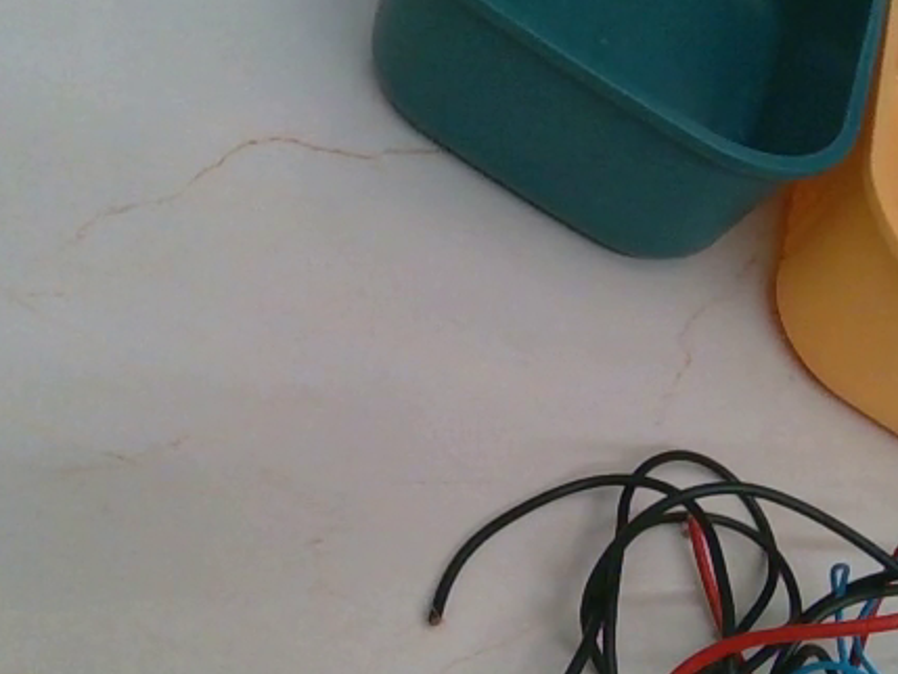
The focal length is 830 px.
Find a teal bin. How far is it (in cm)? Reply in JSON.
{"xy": [652, 109], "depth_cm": 22.3}
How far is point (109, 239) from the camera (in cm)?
22.1
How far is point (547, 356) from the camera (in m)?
0.257
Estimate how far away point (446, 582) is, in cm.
20.9
